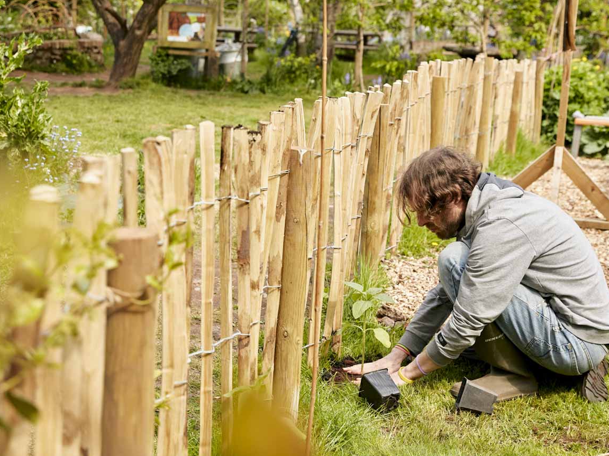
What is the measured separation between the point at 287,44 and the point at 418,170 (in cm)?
1078

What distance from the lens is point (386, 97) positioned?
13.4 ft

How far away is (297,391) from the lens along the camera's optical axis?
9.60ft

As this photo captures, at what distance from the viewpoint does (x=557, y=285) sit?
3.18 metres

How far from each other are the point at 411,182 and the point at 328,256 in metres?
1.32

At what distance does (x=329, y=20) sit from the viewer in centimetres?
1228

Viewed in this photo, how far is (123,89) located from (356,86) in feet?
11.1

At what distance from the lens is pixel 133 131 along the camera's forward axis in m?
8.66

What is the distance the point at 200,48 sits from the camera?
12.8m

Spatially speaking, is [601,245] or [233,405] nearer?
[233,405]

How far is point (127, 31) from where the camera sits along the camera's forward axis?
41.2 feet

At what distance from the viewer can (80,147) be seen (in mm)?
7597

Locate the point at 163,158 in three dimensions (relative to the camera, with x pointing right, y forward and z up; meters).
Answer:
(-0.31, 1.85, 0.15)

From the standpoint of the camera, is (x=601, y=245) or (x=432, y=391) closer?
(x=432, y=391)

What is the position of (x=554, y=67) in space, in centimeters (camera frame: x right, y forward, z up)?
(280, 961, 181)

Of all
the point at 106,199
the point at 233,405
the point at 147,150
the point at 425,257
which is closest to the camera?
the point at 106,199

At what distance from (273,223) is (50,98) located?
847cm

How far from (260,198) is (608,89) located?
7951 mm

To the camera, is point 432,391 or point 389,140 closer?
point 432,391

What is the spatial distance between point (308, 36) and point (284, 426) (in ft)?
45.8

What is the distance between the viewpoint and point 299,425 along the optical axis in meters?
2.95

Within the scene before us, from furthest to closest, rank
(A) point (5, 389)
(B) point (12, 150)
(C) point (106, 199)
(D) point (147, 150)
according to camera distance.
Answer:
1. (B) point (12, 150)
2. (D) point (147, 150)
3. (C) point (106, 199)
4. (A) point (5, 389)

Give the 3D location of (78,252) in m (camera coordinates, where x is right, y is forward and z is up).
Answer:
(-0.34, 1.26, -0.04)
